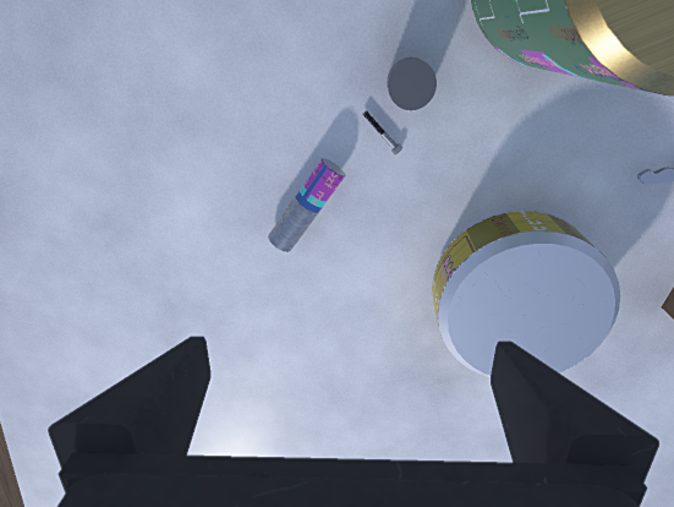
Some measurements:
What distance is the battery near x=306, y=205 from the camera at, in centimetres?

22

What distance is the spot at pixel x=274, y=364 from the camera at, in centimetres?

29

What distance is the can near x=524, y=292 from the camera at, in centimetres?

21

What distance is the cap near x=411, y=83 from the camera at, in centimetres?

20

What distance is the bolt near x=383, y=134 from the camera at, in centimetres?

22

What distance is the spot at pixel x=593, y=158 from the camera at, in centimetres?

22

